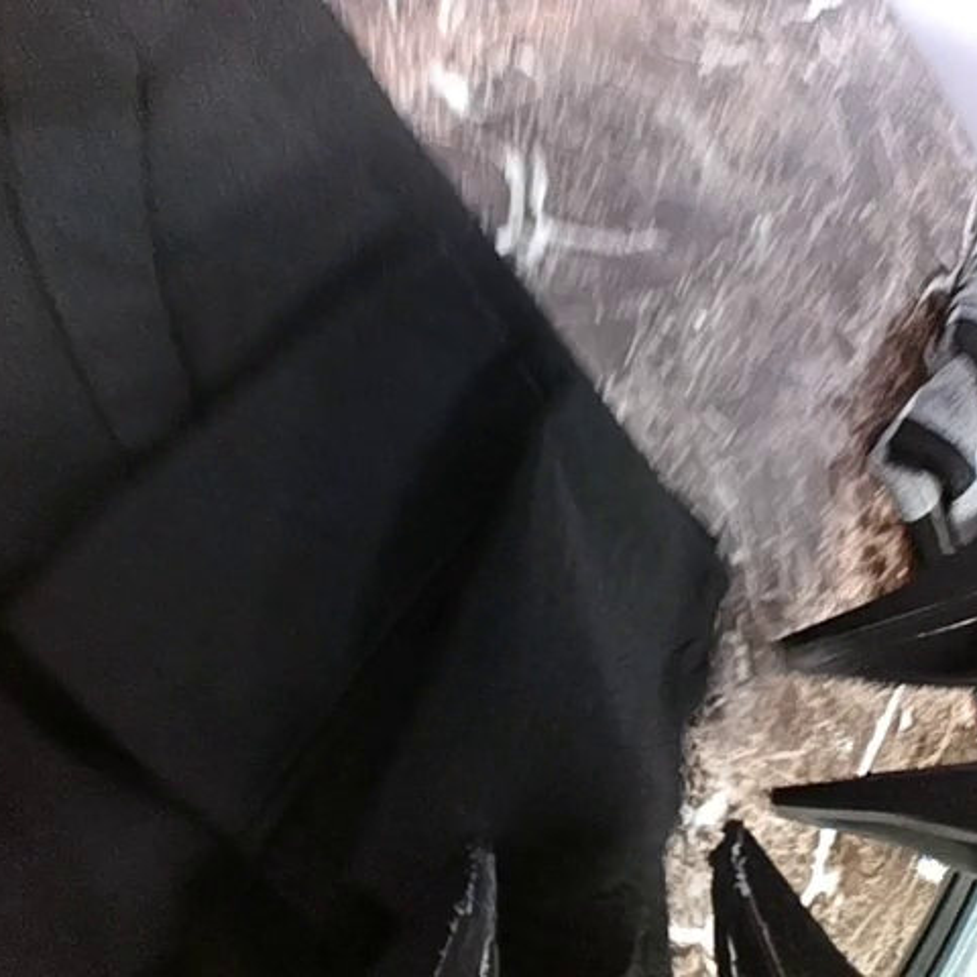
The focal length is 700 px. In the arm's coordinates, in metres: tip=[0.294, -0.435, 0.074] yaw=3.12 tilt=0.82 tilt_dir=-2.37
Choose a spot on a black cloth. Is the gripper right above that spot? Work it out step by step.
Black cloth: at (338, 605)
Where the gripper would land: (439, 774)
Gap right in the image ≈ -0.021 m
Gap up in the image ≈ 0.037 m
Image right, in the arm's axes = (cos(yaw), sin(yaw)) = (cos(3.12), sin(3.12)) = (-1.000, 0.022)
Image up, in the arm's axes = (-sin(yaw), cos(yaw)) = (-0.022, -1.000)
Move = gap right · image right + gap up · image up = -0.021 · (-1.000, 0.022) + 0.037 · (-0.022, -1.000) = (0.020, -0.037) m
New position = tip + move = (0.294, -0.435) + (0.020, -0.037) = (0.314, -0.472) m
Distance to move = √(0.020² + (-0.037)²) = 0.042 m
Lined up (within 0.02 m)? 0.042 ≥ 0.02, so no
